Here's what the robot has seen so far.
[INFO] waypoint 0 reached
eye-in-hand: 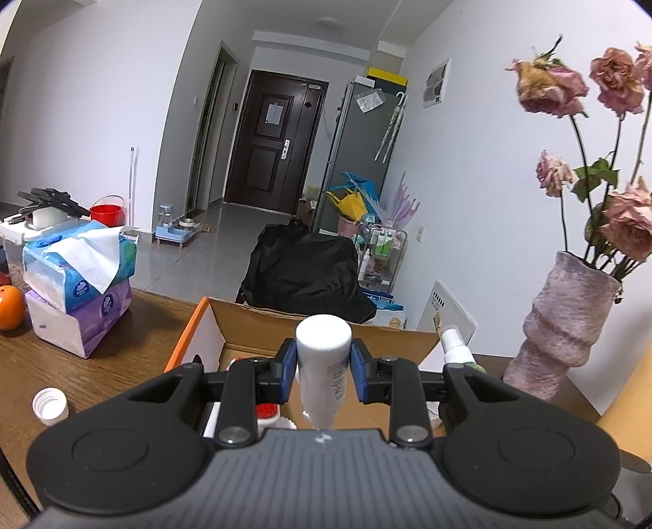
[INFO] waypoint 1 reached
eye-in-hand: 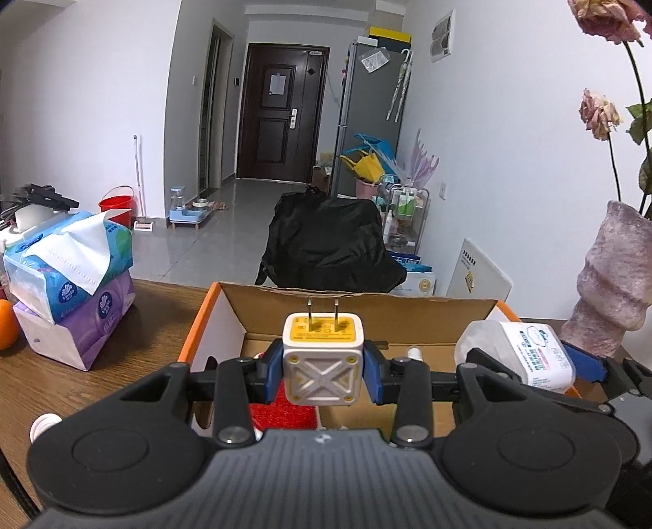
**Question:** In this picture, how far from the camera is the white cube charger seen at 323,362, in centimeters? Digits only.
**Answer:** 12.9

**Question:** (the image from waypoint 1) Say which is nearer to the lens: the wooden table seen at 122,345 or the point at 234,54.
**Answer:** wooden table seen at 122,345

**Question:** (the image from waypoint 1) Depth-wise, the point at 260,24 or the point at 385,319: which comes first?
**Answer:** point at 385,319

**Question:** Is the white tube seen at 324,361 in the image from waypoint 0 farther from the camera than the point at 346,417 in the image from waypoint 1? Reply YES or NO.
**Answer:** NO.

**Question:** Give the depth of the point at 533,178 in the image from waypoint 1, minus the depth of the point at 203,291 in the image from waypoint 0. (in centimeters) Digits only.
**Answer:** -107.6

